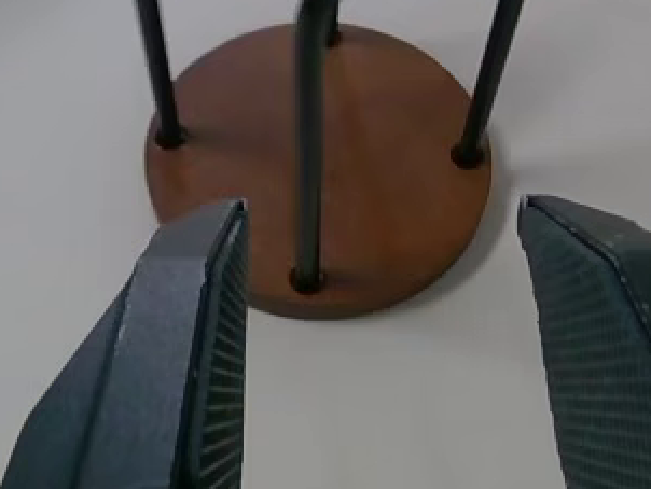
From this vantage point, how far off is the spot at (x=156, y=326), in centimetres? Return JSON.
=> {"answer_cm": 7.1}
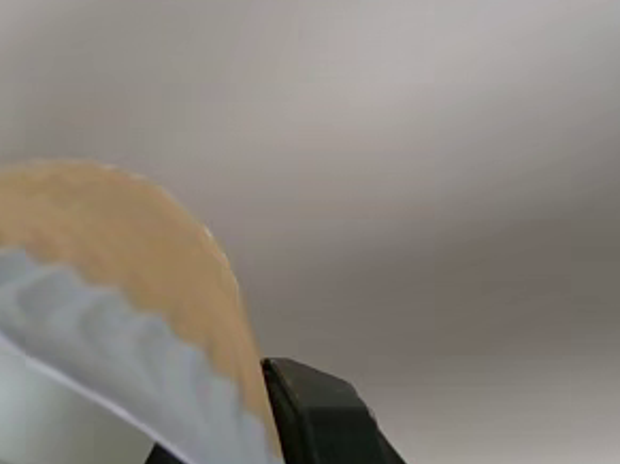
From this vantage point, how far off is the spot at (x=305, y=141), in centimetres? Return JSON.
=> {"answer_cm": 25.4}
